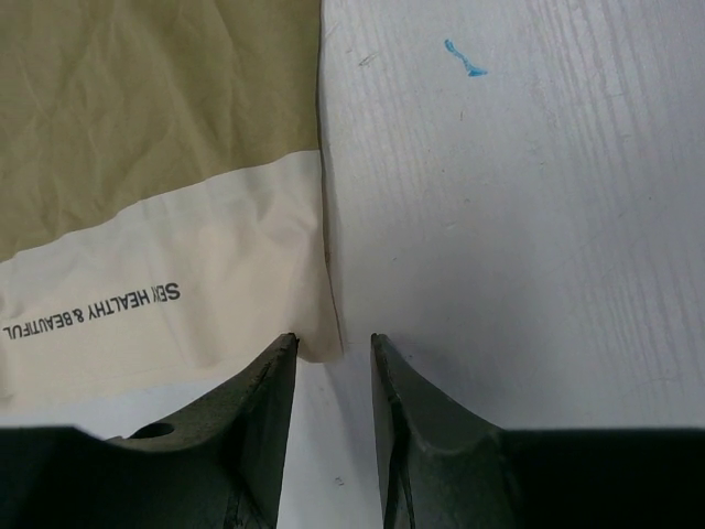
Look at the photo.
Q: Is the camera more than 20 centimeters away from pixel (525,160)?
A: no
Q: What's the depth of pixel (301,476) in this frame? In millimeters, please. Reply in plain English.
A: The z-distance from the camera to pixel (301,476) is 181 millimeters.
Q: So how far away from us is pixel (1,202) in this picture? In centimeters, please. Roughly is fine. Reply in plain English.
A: Relative to the camera, pixel (1,202) sits at a depth of 21 centimeters.
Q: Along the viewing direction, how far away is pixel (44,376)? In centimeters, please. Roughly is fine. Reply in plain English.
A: The z-distance from the camera to pixel (44,376) is 22 centimeters.
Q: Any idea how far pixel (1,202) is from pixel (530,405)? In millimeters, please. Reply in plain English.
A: Pixel (1,202) and pixel (530,405) are 255 millimeters apart.
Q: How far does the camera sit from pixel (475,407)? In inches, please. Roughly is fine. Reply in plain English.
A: In camera coordinates, pixel (475,407) has a depth of 6 inches.
